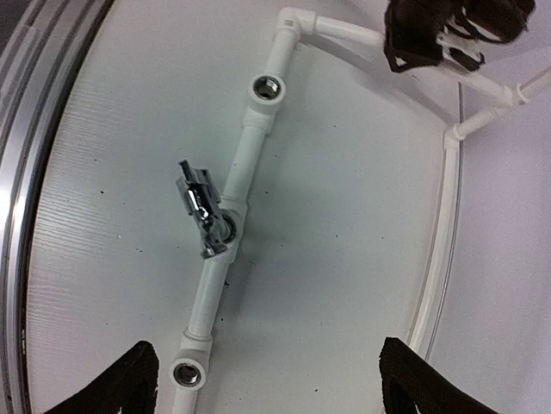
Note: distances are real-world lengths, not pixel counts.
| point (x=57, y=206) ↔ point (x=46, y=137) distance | 7 centimeters. |
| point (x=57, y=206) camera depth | 25 centimeters. |
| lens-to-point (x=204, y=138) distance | 32 centimeters. |
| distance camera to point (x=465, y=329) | 51 centimeters. |
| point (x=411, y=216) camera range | 48 centimeters. |
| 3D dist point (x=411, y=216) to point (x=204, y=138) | 37 centimeters. |
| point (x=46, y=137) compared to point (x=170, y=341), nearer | Point (x=46, y=137). |
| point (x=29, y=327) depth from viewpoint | 23 centimeters. |
